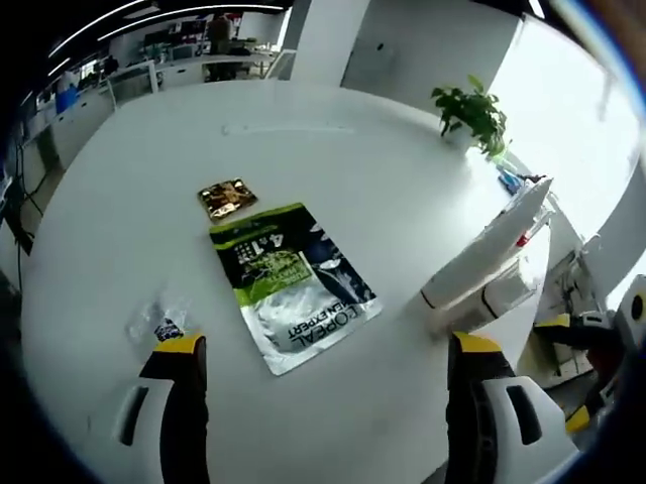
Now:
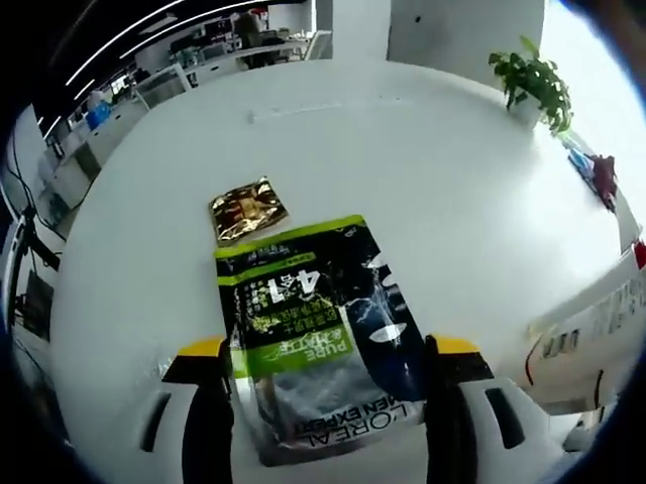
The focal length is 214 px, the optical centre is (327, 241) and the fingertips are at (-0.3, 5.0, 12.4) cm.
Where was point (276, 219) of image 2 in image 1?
[250, 203]
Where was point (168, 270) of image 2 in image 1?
[166, 242]
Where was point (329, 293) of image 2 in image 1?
[291, 245]
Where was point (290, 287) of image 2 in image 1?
[266, 244]
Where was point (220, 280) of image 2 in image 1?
[217, 246]
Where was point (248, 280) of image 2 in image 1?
[237, 243]
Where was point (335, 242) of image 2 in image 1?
[290, 218]
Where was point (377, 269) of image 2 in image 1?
[317, 232]
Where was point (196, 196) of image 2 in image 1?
[183, 187]
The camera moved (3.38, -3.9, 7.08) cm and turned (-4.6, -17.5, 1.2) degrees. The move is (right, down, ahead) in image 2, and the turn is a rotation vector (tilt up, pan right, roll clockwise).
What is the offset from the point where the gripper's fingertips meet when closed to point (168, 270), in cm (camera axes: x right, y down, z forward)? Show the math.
Same point in image 1: (166, 242)
Lens distortion: large, but it has little effect on this depth
Without the rotation = (166, 242) rotated by (4.6, 17.5, -1.2) degrees = (251, 228)
Parallax in x = 251 − 168 = 83 px
Pixels from centre = 251 − 327 = -76 px
Depth = (focal length × move right − pixels from centre × move ahead) ÷ parallax = (214 × 3.38 − (-76) × 7.08) ÷ 83 = (723.32 − (-538.08)) ÷ 83 = 1261.4 ÷ 83 = 15.2 cm
Right of the camera ≈ -14.3 cm
Down from the camera ≈ 2.6 cm
Offset = (right, down, depth) − fingertips = (-14.3, 2.6, 15.2) − (-0.3, 5.0, 12.4) = (-14.0, -2.4, 2.8) cm
If I closed now, would that point be between the fingertips? no
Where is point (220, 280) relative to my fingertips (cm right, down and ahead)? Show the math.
Same point in image 1: (217, 246)
Lens distortion: small
Without the rotation = (217, 246) rotated by (4.6, 17.5, -1.2) degrees = (290, 230)
Parallax in x = 290 − 220 = 70 px
Pixels from centre = 290 − 327 = -37 px
Depth = (focal length × move right − pixels from centre × move ahead) ÷ parallax = (214 × 3.38 − (-37) × 7.08) ÷ 70 = (723.32 − (-261.96)) ÷ 70 = 985.28 ÷ 70 = 14.1 cm
Right of the camera ≈ -7.8 cm
Down from the camera ≈ 2.9 cm
Offset = (right, down, depth) − fingertips = (-7.8, 2.9, 14.1) − (-0.3, 5.0, 12.4) = (-7.5, -2.1, 1.7) cm
If I closed now, would that point be between the fingertips? no
